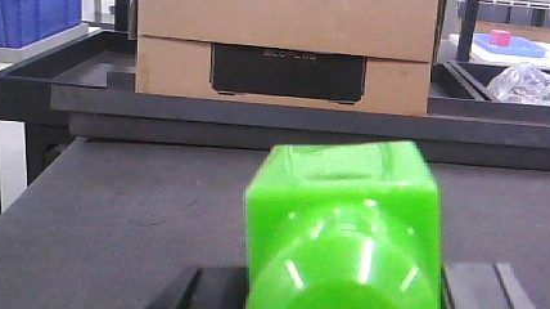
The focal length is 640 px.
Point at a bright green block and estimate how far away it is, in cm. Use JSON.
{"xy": [343, 218], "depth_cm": 9.2}
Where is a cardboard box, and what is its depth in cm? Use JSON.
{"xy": [255, 31], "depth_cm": 95.4}
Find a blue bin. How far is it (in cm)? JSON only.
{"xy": [7, 3], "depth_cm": 141.5}
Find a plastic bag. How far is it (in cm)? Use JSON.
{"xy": [526, 84], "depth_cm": 172.5}
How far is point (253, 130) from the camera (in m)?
0.976
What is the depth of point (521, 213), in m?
0.871
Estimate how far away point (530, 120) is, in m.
1.309
